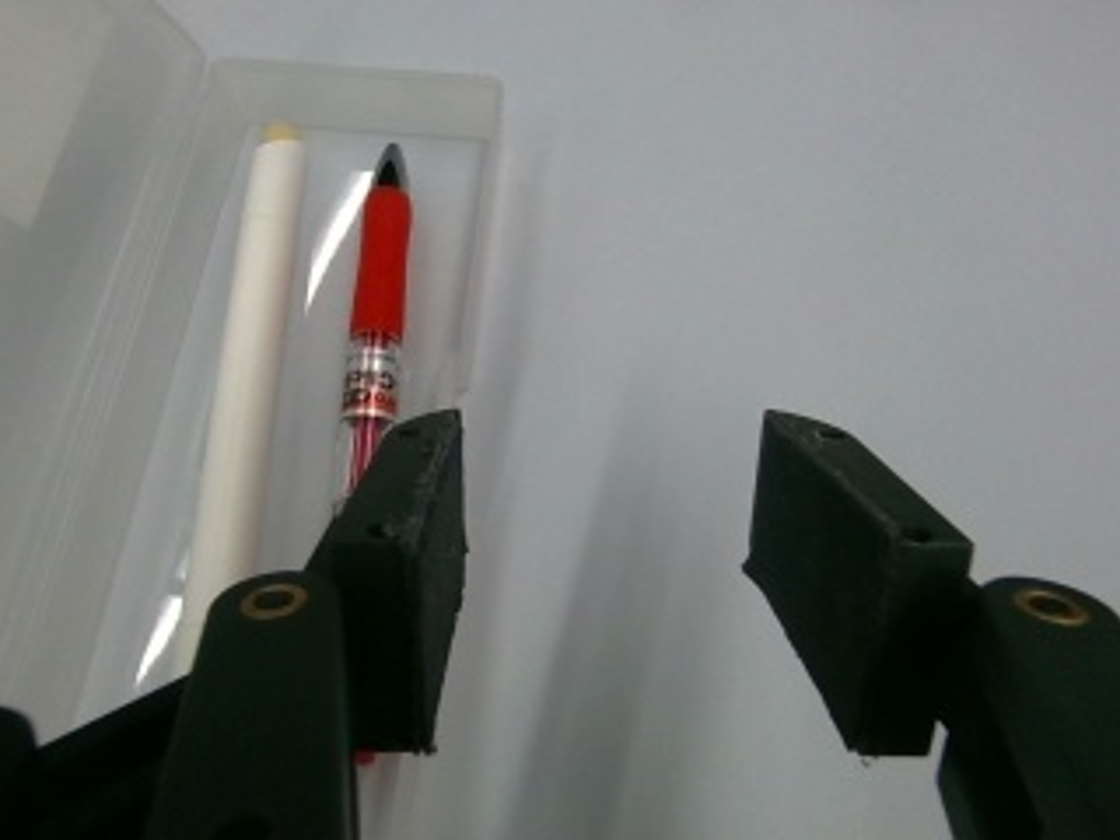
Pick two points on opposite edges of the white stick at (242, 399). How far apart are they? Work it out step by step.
Actual size ≈ 1.1 cm
Opposite edges: (216, 396), (271, 404)
Apparent size = √((271 − 216)² + (404 − 396)²) = 56 px
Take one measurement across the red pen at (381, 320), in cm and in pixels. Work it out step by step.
Actual size ≈ 1.2 cm
Opposite edges: (350, 318), (405, 323)
Apparent size = √((405 − 350)² + (323 − 318)²) = 55 px
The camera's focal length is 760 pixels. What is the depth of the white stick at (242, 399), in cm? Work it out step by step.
Distance = focal length × actual size / apparent size = 760 × 1.1 / 56 = 14.9 cm
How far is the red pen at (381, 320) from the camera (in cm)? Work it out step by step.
Distance = focal length × actual size / apparent size = 760 × 1.2 / 55 = 16.6 cm
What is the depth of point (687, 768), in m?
0.145
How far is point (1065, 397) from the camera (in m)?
0.174
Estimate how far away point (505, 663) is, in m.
0.152
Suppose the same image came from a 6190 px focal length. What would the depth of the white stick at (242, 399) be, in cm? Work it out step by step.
Distance = focal length × actual size / apparent size = 6190 × 1.1 / 56 = 121.6 cm
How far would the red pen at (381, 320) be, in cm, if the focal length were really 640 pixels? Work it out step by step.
Distance = focal length × actual size / apparent size = 640 × 1.2 / 55 = 14.0 cm
